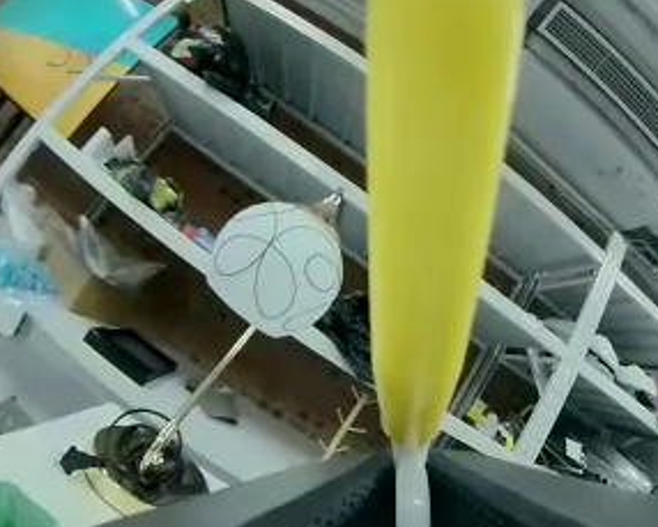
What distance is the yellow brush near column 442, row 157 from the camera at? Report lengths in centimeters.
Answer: Somewhere near 6 centimeters.
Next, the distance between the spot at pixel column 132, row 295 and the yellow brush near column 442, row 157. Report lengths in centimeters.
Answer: It comes to 153 centimeters.
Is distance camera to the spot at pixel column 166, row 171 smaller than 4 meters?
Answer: Yes
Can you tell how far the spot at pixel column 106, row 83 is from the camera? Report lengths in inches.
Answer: Looks like 50 inches.
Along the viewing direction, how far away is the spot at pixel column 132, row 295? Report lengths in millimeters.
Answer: The depth is 1348 millimeters.
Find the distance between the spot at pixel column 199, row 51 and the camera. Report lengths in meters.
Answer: It's about 1.10 meters away.
